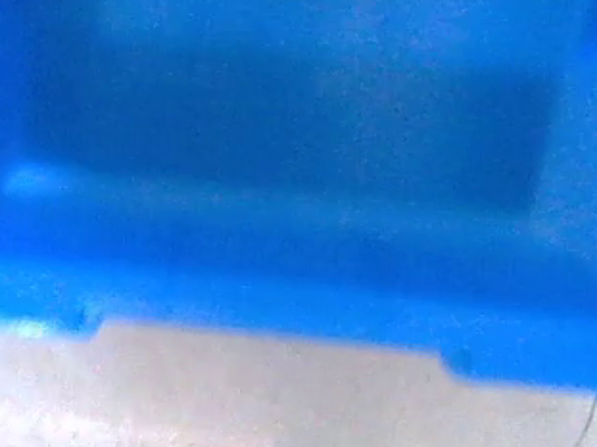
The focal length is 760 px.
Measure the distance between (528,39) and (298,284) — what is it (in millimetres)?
84

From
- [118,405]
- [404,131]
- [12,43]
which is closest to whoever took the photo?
[12,43]

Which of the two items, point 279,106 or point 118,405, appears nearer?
point 279,106

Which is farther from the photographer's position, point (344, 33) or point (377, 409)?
point (377, 409)

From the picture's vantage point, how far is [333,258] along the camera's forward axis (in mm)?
162

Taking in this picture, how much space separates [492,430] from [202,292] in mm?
113

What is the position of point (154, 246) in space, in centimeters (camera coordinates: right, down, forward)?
(-2.9, 0.5, 14.8)

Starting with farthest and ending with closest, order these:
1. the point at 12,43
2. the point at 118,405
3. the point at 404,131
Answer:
the point at 118,405 > the point at 404,131 > the point at 12,43

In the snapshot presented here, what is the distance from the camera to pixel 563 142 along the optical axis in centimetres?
18.2

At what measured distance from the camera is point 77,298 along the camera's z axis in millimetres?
134

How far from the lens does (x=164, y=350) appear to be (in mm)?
201

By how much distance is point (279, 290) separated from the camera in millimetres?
138

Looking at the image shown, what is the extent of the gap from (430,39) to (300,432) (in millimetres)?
109

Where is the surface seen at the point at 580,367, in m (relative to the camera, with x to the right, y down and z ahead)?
(0.050, 0.026, 0.144)

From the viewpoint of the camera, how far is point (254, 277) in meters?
0.138

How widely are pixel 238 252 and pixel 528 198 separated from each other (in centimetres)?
7.6

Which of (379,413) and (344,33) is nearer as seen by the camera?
(344,33)

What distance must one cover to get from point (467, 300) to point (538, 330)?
13mm

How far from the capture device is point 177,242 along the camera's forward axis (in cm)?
15.4

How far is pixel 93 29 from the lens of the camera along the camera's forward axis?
0.568 ft

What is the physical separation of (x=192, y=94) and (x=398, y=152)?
5.1 cm

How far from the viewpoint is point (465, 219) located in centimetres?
19.1

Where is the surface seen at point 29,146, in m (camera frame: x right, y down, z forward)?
(-0.066, -0.019, 0.179)
